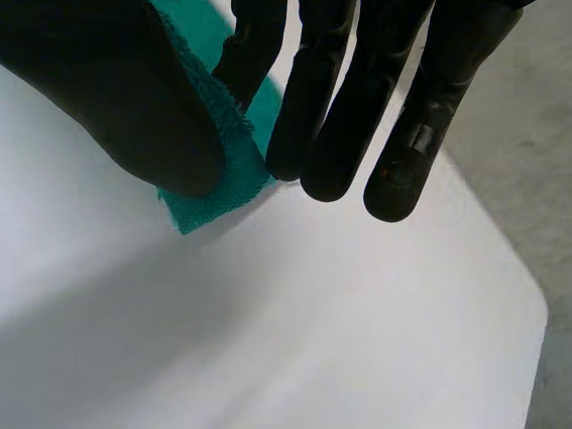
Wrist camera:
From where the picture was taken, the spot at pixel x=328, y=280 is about 355 mm away.
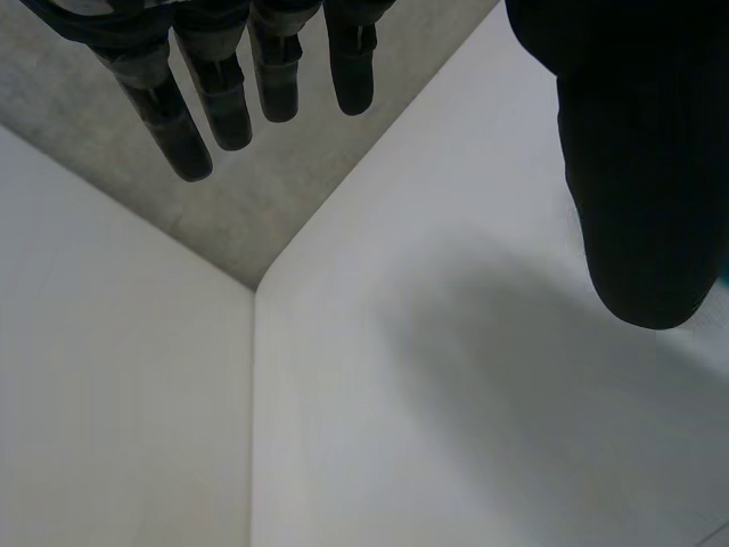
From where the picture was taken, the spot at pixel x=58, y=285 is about 368 mm away.
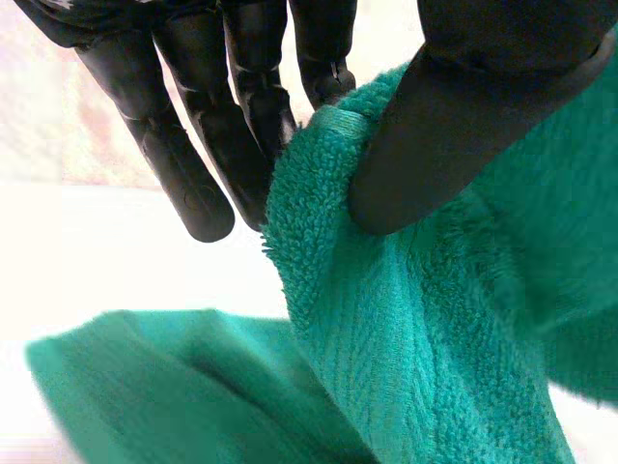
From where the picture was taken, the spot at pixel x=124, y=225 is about 443 mm away.
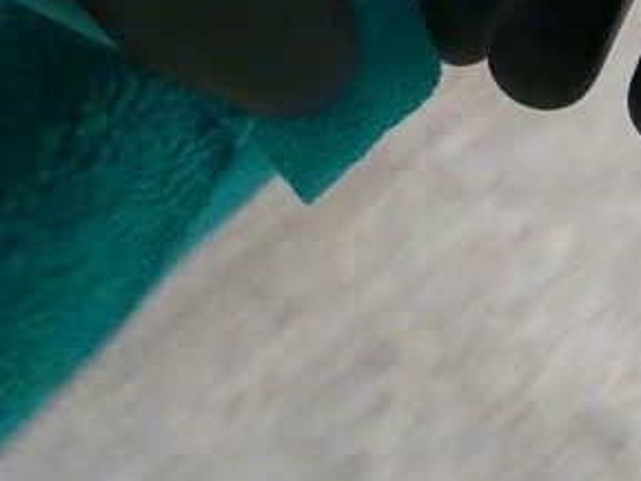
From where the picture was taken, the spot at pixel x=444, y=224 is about 721 mm away.
